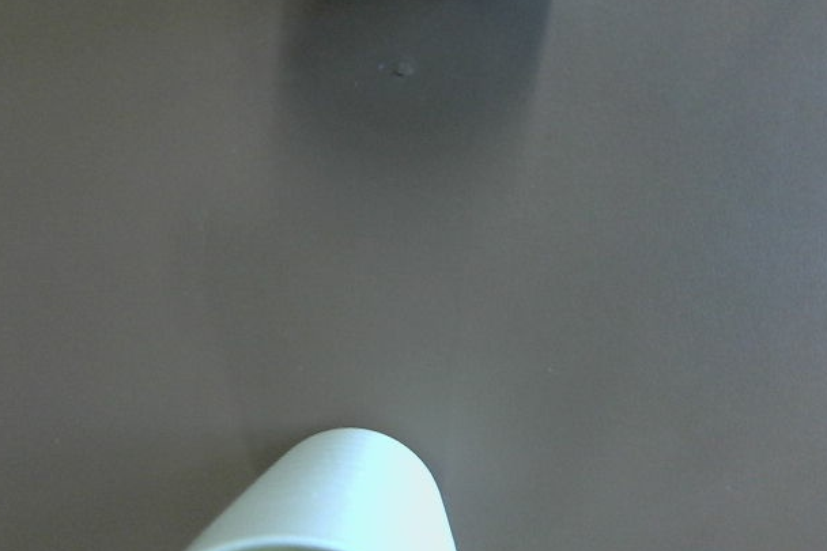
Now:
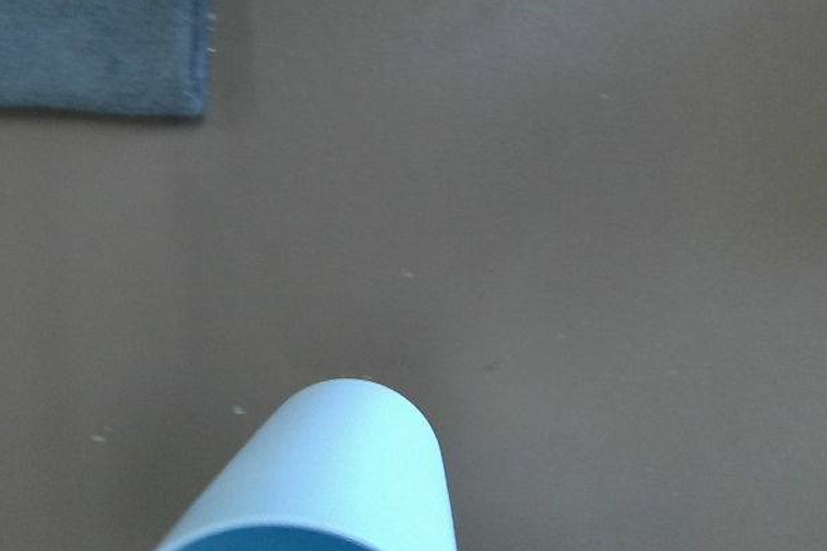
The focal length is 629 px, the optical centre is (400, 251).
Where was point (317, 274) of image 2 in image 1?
out of view
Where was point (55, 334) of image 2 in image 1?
out of view
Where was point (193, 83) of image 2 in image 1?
out of view
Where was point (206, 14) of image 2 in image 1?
out of view
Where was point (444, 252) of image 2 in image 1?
out of view
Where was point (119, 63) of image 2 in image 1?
out of view
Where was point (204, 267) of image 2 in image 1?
out of view
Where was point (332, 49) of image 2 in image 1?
out of view
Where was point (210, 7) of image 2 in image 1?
out of view
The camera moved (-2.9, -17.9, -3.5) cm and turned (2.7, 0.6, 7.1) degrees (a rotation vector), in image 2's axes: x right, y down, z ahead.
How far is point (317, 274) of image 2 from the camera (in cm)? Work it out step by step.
Same point in image 1: out of view, so can't triangulate
Depth by eye ≈ 22.4 cm
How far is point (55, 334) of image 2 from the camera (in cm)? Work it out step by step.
Same point in image 1: out of view, so can't triangulate
Depth by eye ≈ 23.0 cm
